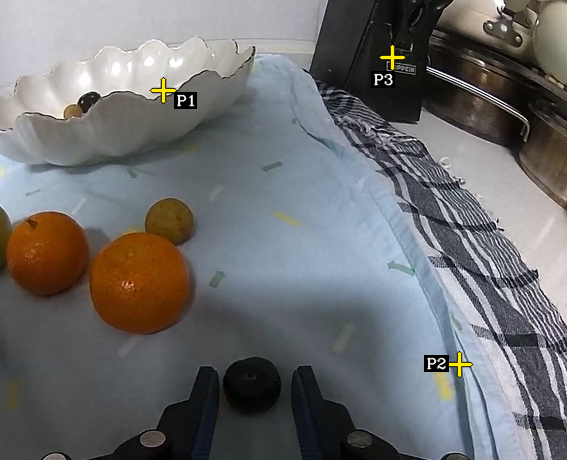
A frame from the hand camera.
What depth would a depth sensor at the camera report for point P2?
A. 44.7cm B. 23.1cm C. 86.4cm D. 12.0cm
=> D
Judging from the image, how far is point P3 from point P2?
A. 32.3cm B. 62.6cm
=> A
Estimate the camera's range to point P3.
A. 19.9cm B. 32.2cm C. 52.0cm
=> B
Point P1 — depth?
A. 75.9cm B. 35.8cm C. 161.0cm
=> B
